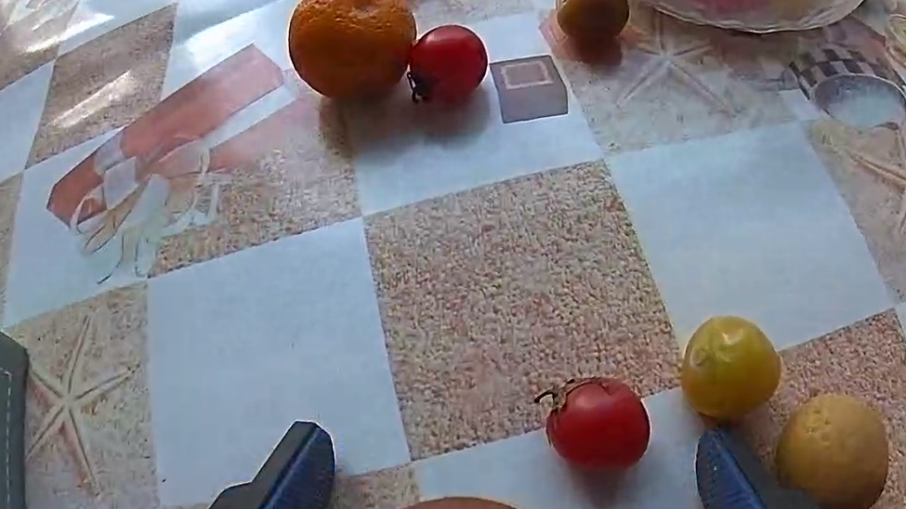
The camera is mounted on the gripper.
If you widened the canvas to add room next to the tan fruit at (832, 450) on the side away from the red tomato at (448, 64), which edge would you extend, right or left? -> right
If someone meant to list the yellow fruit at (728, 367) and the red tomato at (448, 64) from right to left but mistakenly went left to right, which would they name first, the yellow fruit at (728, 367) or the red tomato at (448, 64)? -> the red tomato
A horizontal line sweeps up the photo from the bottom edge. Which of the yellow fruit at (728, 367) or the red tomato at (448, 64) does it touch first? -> the yellow fruit
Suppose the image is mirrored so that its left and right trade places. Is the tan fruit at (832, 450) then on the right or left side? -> left
